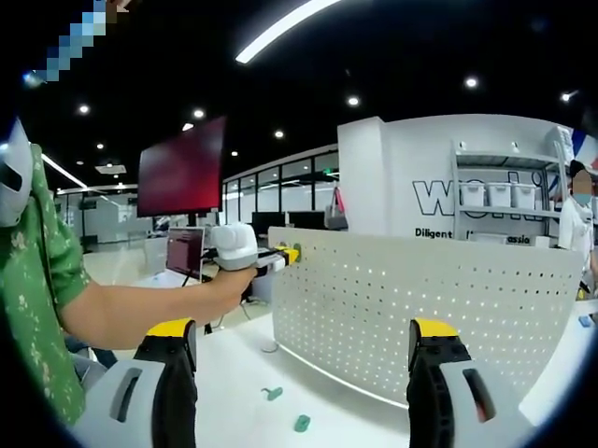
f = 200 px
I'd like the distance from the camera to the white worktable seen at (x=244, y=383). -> Close to 36.6 centimeters.
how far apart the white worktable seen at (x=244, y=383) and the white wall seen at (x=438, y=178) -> Around 278.4 centimeters, point to point.
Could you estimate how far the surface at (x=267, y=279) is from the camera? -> 243.8 centimeters or so.
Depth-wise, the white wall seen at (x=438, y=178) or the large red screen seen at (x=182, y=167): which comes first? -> The large red screen is closer to the camera.
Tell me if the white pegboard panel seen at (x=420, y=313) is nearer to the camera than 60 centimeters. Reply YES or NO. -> YES.
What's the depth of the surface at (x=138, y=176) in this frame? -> The surface at (x=138, y=176) sits about 73.7 centimeters away.
